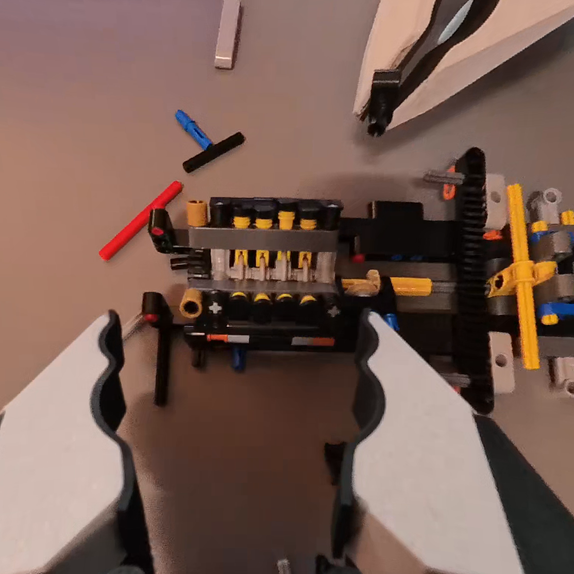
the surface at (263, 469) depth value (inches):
5.9
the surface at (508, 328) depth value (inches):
6.9
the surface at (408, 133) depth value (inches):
8.6
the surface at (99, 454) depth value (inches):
2.8
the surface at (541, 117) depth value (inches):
9.1
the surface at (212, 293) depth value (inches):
5.6
